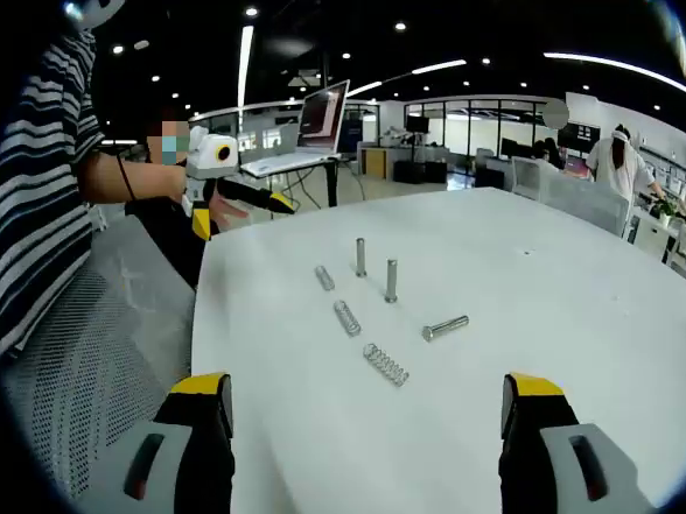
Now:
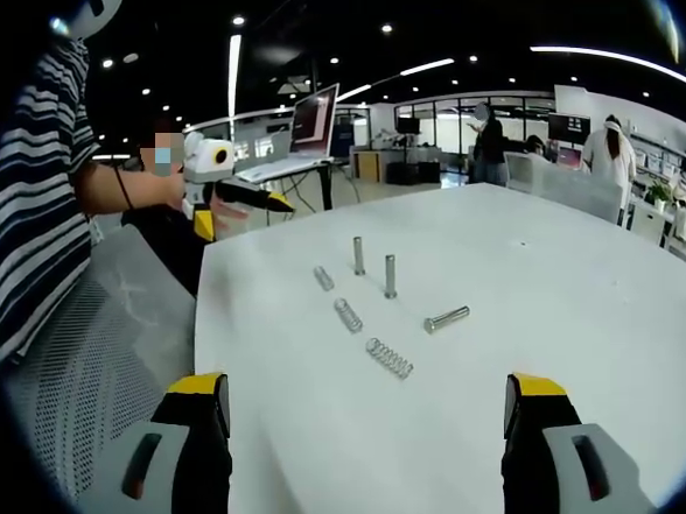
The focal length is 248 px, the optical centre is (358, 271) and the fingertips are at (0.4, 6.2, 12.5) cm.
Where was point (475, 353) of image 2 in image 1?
[473, 362]
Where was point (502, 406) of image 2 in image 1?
[499, 407]
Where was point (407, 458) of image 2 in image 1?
[401, 464]
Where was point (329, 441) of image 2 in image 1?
[323, 445]
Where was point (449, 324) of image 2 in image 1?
[447, 333]
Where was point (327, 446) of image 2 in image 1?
[321, 450]
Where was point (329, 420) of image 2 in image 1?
[324, 424]
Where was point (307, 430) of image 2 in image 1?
[302, 433]
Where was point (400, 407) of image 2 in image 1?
[395, 414]
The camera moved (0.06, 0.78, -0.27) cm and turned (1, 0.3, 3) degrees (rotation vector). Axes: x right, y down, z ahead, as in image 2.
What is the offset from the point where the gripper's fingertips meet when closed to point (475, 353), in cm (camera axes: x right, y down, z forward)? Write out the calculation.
Same point in image 1: (473, 362)
Lens distortion: too large to triangulate
Estimated depth ≈ 22.2 cm
Right of the camera ≈ 11.9 cm
Down from the camera ≈ 8.4 cm
From the fingertips = (right, down, depth) − fingertips = (11.9, 8.4, 22.2) − (0.4, 6.2, 12.5) = (11.5, 2.2, 9.7) cm
Is that point where the fingertips would close? no
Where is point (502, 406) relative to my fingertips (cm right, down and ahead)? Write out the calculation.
Same point in image 1: (499, 407)
Lens distortion: too large to triangulate
Estimated depth ≈ 16.3 cm
Right of the camera ≈ 12.4 cm
Down from the camera ≈ 11.7 cm
From the fingertips = (right, down, depth) − fingertips = (12.4, 11.7, 16.3) − (0.4, 6.2, 12.5) = (12.0, 5.5, 3.8) cm
Is that point where the fingertips would close? no
